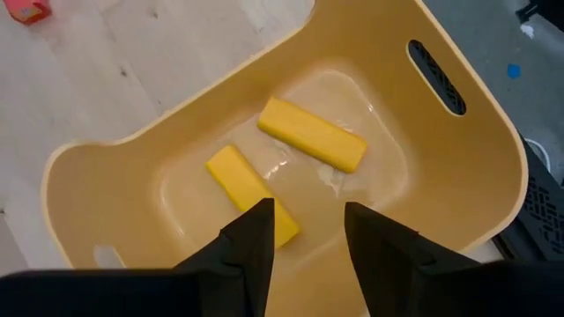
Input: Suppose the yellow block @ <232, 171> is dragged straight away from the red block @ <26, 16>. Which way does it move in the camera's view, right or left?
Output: right
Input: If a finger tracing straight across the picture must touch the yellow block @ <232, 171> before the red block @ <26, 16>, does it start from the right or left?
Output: right
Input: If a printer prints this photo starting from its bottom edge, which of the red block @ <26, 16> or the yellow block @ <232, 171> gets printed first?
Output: the yellow block
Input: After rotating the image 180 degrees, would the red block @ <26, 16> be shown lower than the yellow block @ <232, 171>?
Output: yes
